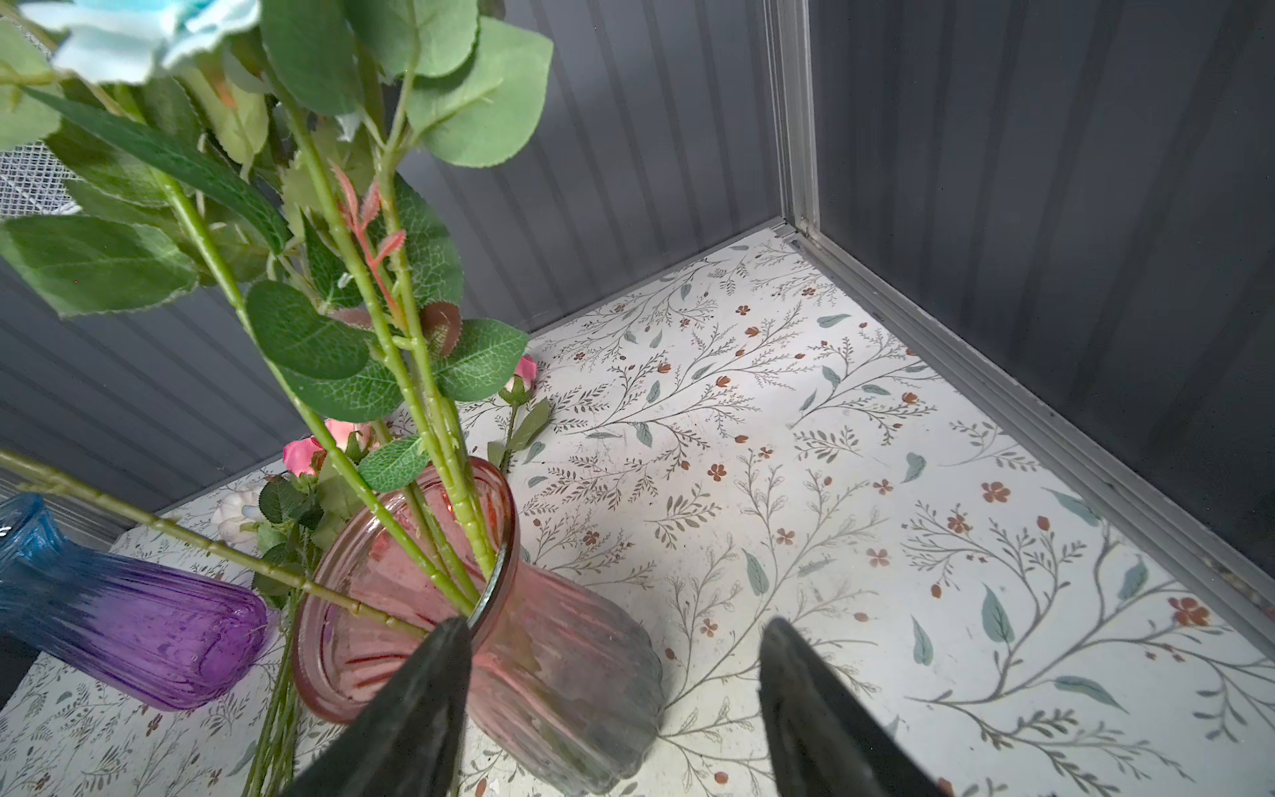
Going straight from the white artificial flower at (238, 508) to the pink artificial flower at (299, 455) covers 0.112m.
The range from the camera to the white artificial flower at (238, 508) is 0.539m.
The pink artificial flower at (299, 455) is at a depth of 0.515m.
